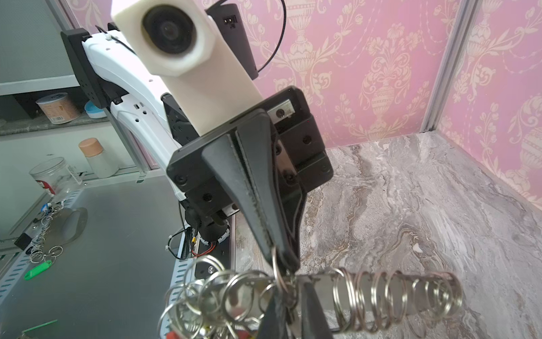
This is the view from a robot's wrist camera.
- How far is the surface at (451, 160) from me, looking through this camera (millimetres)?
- Around 633 millimetres
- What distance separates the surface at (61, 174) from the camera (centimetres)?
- Around 73.8 centimetres
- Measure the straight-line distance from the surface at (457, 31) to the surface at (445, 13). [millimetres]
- Around 64 millimetres
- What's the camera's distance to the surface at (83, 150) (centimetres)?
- Around 73.6 centimetres
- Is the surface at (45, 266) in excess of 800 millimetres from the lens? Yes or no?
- No
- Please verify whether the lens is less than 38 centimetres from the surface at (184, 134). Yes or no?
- Yes
